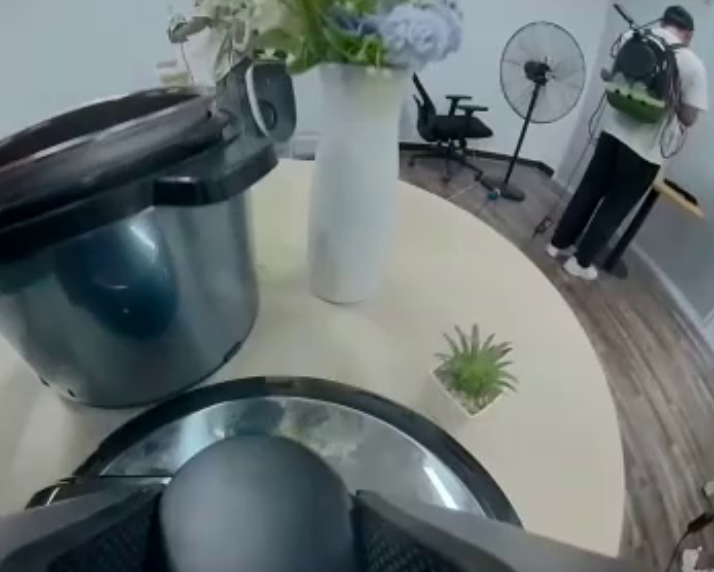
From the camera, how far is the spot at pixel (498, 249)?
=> Its depth is about 53.4 centimetres.
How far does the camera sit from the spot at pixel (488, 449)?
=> Roughly 27.1 centimetres.
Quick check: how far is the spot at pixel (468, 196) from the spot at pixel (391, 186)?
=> My estimate is 253.1 centimetres.
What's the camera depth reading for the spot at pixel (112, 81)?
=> I'd estimate 194.7 centimetres.
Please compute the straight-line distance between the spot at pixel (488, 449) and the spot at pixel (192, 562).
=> The distance is about 28.5 centimetres.
